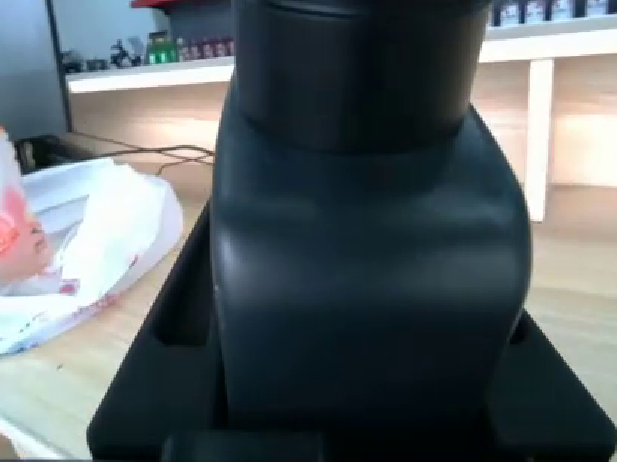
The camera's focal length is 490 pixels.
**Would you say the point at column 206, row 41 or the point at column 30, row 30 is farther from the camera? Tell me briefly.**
It would be the point at column 206, row 41.

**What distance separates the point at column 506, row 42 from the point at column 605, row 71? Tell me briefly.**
Estimated: 12.1 cm.

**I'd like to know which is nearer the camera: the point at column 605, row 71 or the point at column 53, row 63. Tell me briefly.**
Should be the point at column 605, row 71.

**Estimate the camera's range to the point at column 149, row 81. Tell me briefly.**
Depth: 65.4 cm.

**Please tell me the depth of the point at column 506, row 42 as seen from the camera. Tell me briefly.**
Roughly 43.2 cm from the viewpoint.

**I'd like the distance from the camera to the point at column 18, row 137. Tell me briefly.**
That's 74.0 cm.

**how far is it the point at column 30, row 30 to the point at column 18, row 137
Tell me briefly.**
Best guess: 16.4 cm.

